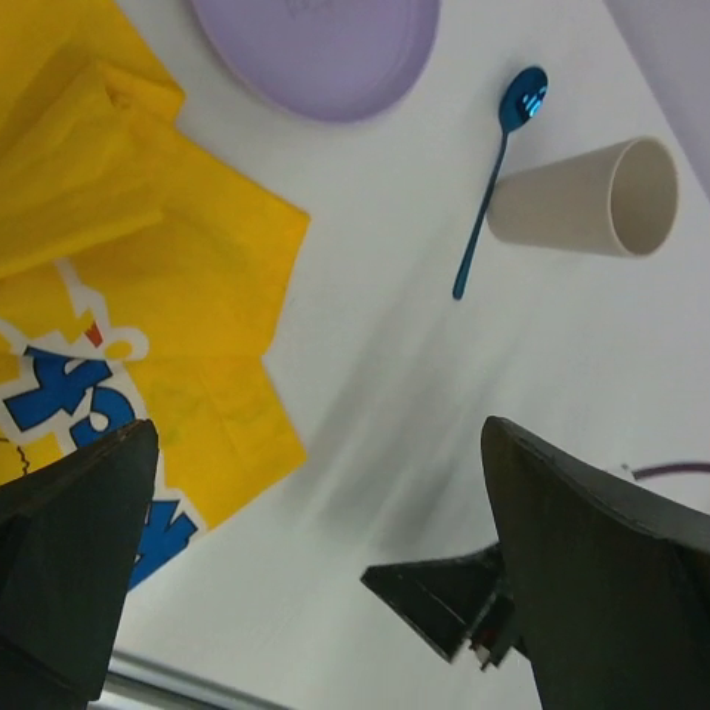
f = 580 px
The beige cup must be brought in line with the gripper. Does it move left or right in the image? left
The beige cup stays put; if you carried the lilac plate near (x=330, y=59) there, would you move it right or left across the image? right
